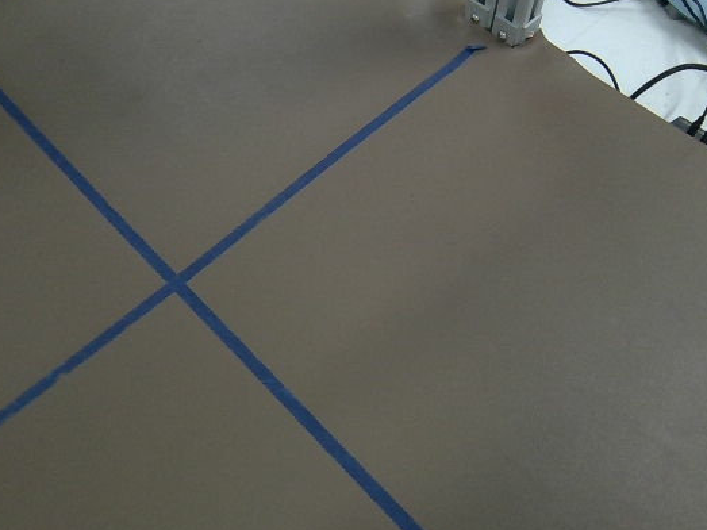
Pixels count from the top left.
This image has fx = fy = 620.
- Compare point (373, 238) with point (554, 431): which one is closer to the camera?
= point (554, 431)
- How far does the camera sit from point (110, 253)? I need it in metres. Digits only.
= 0.487
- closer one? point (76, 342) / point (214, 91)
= point (76, 342)
